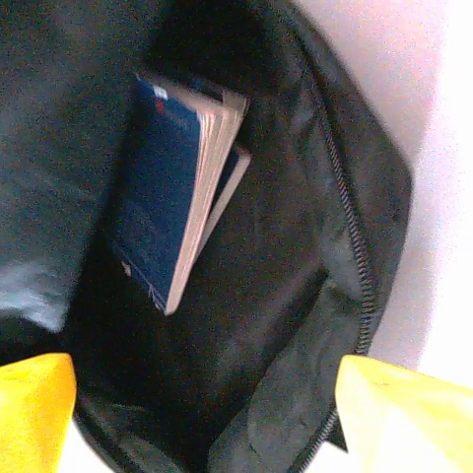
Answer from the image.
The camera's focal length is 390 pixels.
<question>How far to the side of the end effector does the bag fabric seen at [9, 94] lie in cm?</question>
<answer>left by 6.2 centimetres</answer>
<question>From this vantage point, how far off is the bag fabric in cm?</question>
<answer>approximately 12.1 centimetres</answer>
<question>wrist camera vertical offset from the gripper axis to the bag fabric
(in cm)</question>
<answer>up by 5.8 centimetres</answer>
